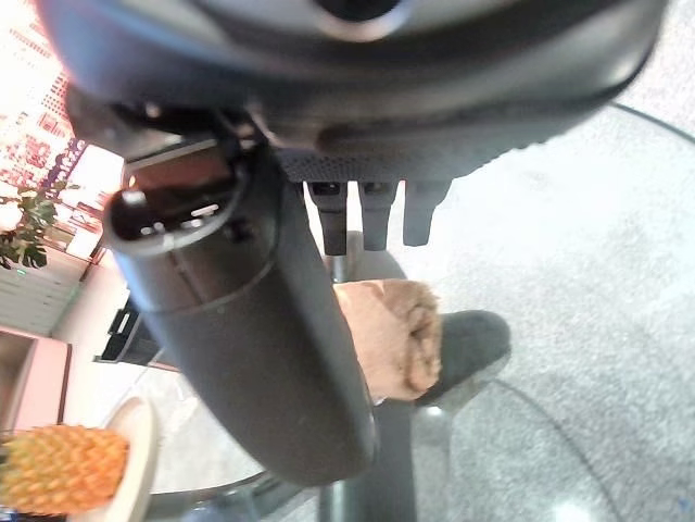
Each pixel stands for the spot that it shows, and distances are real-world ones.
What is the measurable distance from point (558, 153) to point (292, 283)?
0.715m

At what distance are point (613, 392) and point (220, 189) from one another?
0.527 meters

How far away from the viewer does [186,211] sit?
0.064 metres

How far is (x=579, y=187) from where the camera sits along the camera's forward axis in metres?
0.558

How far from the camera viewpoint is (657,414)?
0.375 m

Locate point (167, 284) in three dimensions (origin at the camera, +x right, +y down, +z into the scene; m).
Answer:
(-0.033, 0.002, 0.061)

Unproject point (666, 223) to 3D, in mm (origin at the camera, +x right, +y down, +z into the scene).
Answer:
(446, -66, 451)

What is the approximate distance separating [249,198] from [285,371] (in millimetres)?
40

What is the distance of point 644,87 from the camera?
22.05 inches

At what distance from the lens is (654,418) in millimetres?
375

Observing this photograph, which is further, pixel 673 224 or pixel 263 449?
pixel 673 224

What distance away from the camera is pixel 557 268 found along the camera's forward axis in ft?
1.708

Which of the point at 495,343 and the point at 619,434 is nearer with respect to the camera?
the point at 619,434

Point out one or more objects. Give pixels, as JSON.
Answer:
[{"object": "cloth", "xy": [393, 332]}]

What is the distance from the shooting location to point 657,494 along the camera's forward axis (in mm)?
351

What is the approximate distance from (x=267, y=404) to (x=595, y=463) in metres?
0.493

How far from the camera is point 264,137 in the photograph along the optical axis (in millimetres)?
61

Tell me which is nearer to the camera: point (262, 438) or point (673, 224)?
point (262, 438)
